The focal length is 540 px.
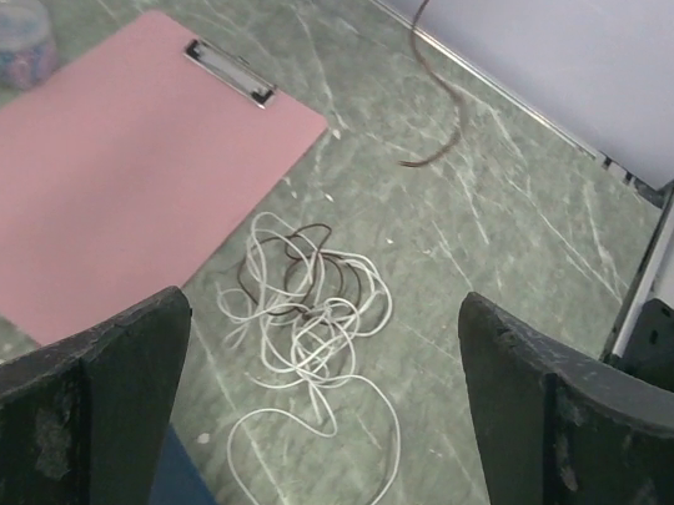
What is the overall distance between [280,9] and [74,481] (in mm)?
584

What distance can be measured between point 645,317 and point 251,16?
1.641 ft

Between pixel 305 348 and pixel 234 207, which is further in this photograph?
pixel 234 207

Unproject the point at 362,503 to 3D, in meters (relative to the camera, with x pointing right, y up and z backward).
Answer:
(0.018, -0.174, -0.378)

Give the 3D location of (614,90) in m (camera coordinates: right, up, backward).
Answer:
(0.314, 0.183, -0.596)

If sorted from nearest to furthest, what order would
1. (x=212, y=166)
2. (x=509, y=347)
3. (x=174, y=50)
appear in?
(x=509, y=347)
(x=212, y=166)
(x=174, y=50)

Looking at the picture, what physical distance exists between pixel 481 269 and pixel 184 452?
0.292 metres

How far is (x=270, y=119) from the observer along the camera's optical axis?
0.511 metres

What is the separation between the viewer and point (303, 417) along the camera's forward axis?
1.296 ft

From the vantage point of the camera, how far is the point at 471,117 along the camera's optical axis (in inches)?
22.89

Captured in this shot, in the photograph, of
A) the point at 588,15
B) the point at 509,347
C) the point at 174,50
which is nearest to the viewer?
the point at 509,347

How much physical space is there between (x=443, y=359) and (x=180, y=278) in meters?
0.220

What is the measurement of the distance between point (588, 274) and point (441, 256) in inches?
6.11

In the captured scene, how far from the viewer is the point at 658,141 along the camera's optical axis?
608mm

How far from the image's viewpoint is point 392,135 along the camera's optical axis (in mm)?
542

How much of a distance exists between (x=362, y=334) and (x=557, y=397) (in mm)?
353

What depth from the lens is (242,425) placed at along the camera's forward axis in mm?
382

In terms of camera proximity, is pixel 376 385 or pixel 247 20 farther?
pixel 247 20

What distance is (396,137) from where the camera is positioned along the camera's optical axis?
54.2 centimetres

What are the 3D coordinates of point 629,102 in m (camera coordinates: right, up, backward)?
(0.331, 0.169, -0.595)

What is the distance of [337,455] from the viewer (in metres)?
0.388

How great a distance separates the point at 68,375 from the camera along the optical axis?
0.286 ft

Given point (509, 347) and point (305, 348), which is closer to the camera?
point (509, 347)
